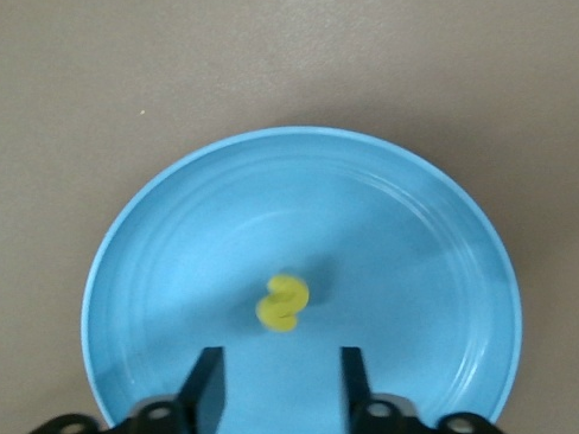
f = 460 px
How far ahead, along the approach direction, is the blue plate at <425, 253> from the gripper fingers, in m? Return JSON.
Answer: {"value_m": 0.054}
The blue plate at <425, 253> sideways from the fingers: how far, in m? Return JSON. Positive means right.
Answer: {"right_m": 0.064}
